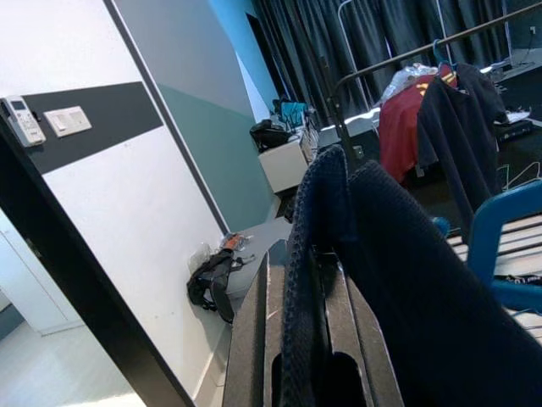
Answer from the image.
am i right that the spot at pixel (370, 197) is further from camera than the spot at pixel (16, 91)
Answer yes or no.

No

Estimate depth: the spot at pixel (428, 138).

~1022 millimeters

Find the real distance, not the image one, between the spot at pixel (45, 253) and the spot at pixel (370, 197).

~1103 millimeters

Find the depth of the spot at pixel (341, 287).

~75 millimeters

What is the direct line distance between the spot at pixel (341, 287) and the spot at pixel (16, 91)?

~1098 millimeters

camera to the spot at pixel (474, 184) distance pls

~1067 millimeters

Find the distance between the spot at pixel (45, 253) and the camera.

~963 millimeters

